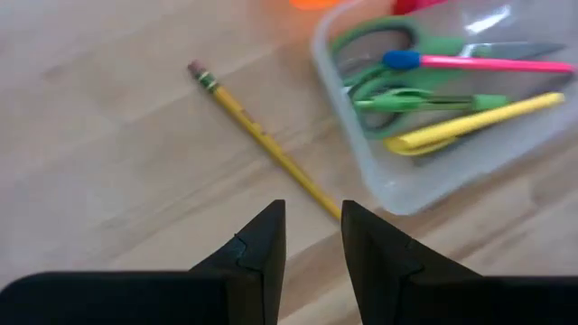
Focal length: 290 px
Which is nearer the left edge of the frame, the wooden pencil @ (263,140) or the pink pen @ (478,62)? The wooden pencil
If the robot finishes with the green pen @ (424,102) and moves on to the wooden pencil @ (263,140), is its sideways motion in the image to the left or right? Left
Which way should the camera pan to push the green pen @ (424,102) further from the centre of the view, right or left? Left
Is a leftward sweep from the image centre the one that risks meeting the pink pen @ (478,62)? No
